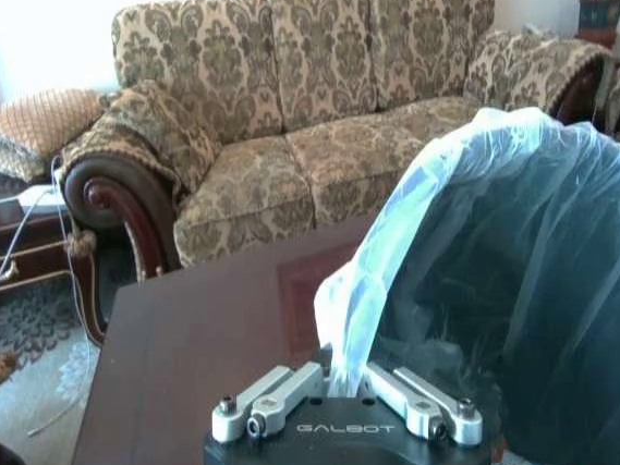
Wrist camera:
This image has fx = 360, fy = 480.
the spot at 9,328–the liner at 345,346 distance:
6.9 feet
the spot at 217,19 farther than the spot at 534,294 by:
4.6 feet
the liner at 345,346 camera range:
0.6 feet
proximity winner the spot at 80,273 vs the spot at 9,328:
The spot at 80,273
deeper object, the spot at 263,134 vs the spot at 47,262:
The spot at 263,134
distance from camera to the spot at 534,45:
5.5 feet
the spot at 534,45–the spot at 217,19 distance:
5.0 feet
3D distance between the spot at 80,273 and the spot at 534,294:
4.9 feet
